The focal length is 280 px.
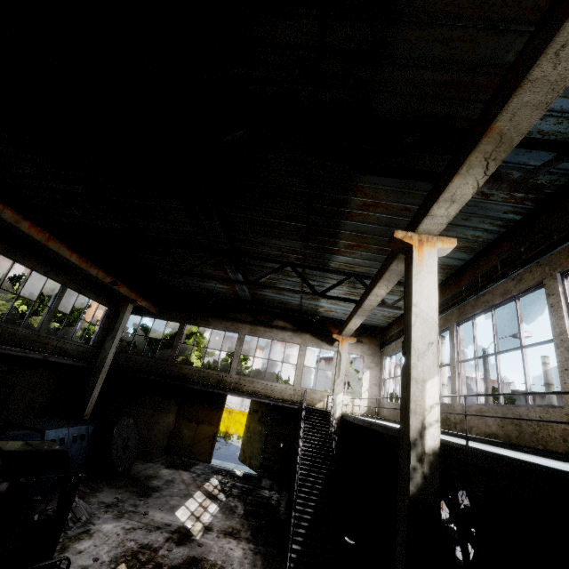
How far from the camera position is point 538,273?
6410 mm

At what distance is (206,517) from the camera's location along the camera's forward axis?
9703 mm

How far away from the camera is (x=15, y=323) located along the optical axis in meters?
17.4

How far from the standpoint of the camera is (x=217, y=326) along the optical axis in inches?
749

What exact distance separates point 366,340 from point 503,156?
15574 mm

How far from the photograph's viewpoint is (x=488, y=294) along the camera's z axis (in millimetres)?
8078

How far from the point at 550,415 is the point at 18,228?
50.5 feet

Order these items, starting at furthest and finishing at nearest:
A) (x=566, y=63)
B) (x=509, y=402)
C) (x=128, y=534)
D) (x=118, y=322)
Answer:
(x=509, y=402)
(x=118, y=322)
(x=128, y=534)
(x=566, y=63)

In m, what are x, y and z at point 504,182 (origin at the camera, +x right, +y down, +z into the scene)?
(3.84, -1.78, 4.96)

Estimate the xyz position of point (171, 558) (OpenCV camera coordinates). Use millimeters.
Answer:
(-2850, 6895, 7152)

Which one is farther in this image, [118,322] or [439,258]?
[118,322]

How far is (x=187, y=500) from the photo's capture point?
35.2 feet

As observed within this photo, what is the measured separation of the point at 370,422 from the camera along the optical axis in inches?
365

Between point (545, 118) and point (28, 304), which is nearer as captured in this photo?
point (545, 118)

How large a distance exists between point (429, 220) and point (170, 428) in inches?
697

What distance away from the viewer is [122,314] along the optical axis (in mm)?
15953

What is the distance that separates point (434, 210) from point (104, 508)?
12427mm

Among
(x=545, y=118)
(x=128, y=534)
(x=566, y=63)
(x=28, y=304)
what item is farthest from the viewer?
(x=28, y=304)

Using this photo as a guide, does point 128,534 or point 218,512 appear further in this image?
point 218,512

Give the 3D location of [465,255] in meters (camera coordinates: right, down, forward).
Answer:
(5.88, -0.94, 9.25)

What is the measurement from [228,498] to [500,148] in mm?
14333

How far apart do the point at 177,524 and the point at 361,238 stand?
10.8m

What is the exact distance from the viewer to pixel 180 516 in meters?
9.40
